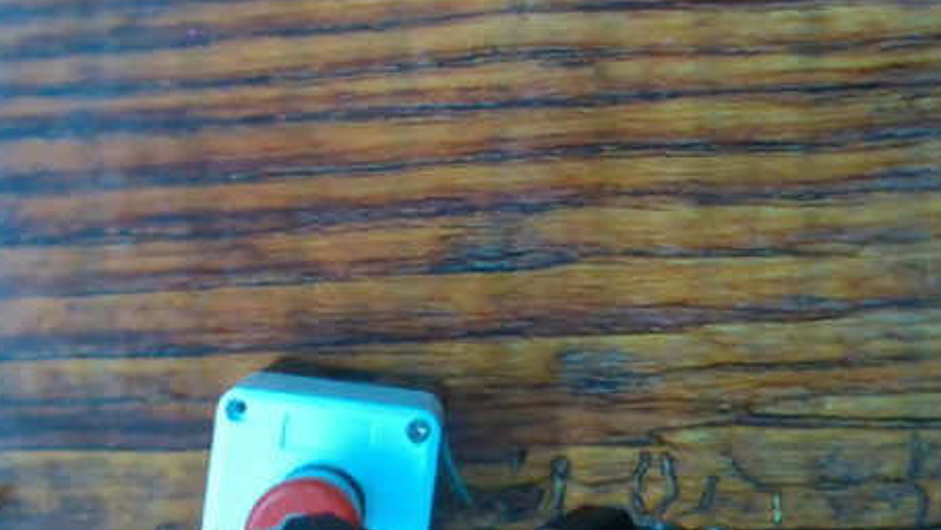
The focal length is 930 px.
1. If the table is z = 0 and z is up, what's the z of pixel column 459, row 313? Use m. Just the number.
0.000
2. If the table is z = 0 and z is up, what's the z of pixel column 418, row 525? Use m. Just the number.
0.069
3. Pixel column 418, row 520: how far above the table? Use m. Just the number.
0.069
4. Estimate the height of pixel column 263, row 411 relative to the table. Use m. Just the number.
0.068
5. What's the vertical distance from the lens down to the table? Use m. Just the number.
0.361
